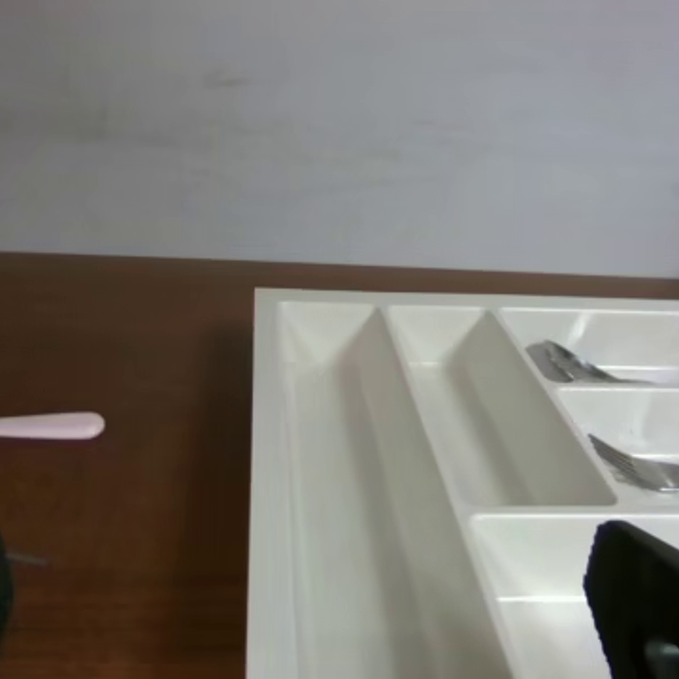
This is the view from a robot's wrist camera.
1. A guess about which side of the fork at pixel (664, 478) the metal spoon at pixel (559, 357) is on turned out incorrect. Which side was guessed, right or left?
right
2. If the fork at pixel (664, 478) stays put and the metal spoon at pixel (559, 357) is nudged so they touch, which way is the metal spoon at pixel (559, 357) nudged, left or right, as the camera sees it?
right
